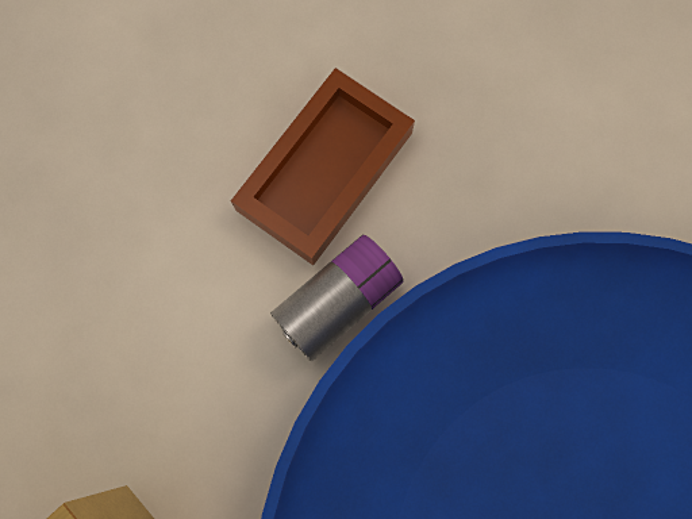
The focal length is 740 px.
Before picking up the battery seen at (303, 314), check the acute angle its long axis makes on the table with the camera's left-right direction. 41 degrees
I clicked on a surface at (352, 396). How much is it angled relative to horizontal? 36 degrees
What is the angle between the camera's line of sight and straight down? 13 degrees
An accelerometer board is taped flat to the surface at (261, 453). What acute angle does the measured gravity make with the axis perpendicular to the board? 0 degrees
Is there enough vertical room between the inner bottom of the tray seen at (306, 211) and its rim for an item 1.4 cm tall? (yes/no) no
